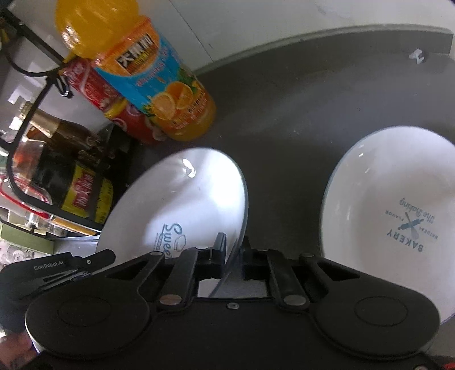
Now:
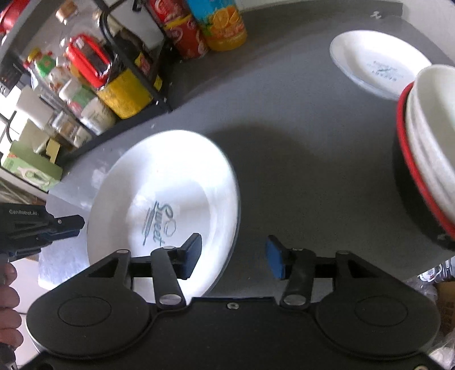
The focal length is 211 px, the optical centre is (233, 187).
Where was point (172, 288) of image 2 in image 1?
on the gripper
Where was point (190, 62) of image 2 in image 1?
[148, 152]
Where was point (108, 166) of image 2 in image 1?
hidden
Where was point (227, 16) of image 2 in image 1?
[170, 102]
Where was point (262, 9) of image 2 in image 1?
[237, 62]
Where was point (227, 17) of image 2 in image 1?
[172, 104]
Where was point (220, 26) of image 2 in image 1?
[165, 117]
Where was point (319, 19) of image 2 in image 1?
[328, 70]
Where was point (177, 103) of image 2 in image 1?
hidden
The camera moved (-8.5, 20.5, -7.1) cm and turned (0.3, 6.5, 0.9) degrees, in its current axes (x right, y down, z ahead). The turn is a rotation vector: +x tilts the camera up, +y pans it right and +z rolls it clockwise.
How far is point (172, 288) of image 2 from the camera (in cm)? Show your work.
Same point in image 1: it moves with the camera, so can't triangulate
Depth by eye ~ 6.1 cm
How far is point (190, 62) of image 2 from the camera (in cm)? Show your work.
Same point in image 1: (148, 152)
Lens distortion: too large to triangulate
Depth by eye ~ 37.6 cm
